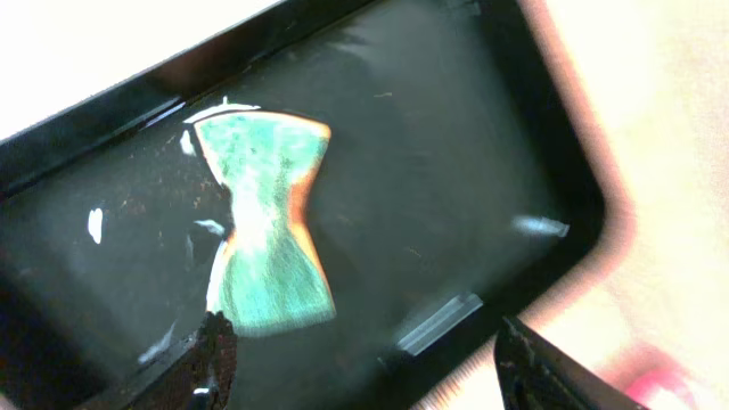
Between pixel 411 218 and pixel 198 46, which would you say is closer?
pixel 198 46

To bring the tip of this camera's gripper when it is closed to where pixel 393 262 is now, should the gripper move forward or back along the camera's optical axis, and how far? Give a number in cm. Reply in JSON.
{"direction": "forward", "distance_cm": 11.1}

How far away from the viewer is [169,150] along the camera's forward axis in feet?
0.552

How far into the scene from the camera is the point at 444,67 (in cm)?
20.6

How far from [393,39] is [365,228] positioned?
0.334 feet

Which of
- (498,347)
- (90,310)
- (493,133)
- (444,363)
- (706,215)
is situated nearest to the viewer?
(498,347)

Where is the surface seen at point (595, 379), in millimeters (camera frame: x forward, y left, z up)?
(63, -39, -30)

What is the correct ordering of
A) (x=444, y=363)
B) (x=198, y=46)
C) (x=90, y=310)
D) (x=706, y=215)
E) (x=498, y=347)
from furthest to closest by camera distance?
1. (x=706, y=215)
2. (x=444, y=363)
3. (x=90, y=310)
4. (x=198, y=46)
5. (x=498, y=347)

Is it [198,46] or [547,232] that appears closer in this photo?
[198,46]

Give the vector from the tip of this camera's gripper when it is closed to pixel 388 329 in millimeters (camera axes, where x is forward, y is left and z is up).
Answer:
(113, -14, -36)

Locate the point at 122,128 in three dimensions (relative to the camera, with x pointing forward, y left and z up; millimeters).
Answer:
(160, 106, 34)

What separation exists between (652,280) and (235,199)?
0.298 meters

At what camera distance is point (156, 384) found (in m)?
0.063

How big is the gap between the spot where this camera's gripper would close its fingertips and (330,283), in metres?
0.102

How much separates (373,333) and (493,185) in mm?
111

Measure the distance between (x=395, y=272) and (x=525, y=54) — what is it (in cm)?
13.6

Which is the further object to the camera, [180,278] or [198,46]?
[180,278]

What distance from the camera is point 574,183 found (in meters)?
0.211

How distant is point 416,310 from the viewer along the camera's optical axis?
0.212 metres

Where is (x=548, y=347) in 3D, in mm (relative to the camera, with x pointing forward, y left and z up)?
(74, -37, -28)

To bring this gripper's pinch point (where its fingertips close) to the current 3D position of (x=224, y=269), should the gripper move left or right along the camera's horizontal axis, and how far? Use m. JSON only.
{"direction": "left", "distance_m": 0.067}

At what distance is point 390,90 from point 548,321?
0.183 m

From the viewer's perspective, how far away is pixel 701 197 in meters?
0.282

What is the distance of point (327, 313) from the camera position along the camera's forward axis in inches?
7.73

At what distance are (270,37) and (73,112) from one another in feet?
0.272

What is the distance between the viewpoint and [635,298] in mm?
269

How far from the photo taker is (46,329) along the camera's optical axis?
0.516ft
